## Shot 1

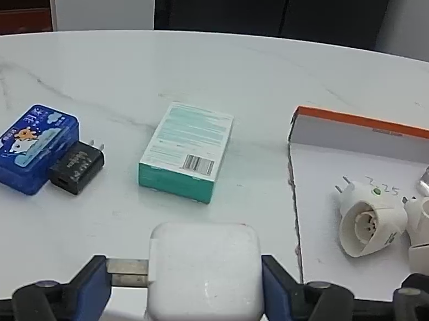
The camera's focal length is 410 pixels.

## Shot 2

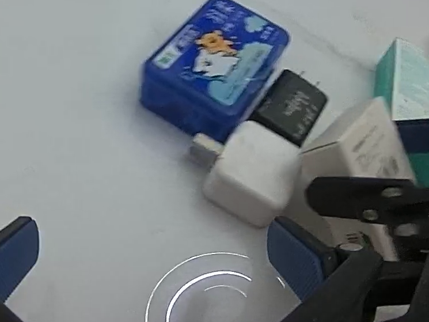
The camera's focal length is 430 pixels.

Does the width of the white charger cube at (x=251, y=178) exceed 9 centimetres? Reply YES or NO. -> NO
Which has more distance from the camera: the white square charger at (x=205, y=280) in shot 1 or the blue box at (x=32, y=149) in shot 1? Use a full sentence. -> Between the blue box at (x=32, y=149) in shot 1 and the white square charger at (x=205, y=280) in shot 1, the more distant from the lens is the blue box.
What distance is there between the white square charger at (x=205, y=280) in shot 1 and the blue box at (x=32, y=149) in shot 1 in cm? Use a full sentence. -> The real-world distance between the white square charger at (x=205, y=280) in shot 1 and the blue box at (x=32, y=149) in shot 1 is approximately 28.0 centimetres.
